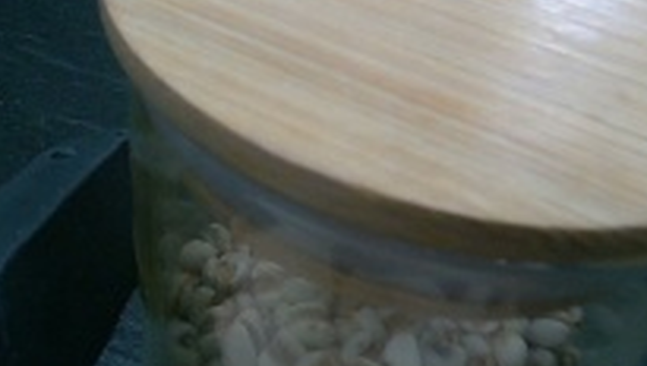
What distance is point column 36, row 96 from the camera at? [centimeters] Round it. About 17 centimeters
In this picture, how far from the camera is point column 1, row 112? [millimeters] About 165 millimeters
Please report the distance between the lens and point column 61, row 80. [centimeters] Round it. About 18 centimeters
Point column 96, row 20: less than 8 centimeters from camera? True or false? False
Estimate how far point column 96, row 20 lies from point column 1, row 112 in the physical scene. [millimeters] About 47 millimeters
